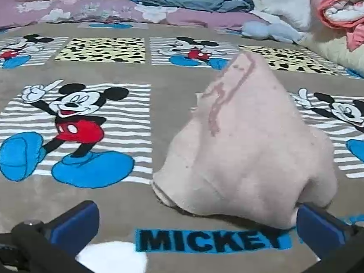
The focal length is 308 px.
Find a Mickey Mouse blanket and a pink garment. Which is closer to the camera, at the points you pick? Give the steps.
Mickey Mouse blanket: at (72, 131), depth ≈ 46.6 cm
Pink garment: at (250, 152), depth ≈ 31.6 cm
Compare the depths: 31.6 < 46.6
Closer to the camera: pink garment
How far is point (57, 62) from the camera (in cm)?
75.9
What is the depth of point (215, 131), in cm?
34.4
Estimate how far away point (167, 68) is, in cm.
76.4
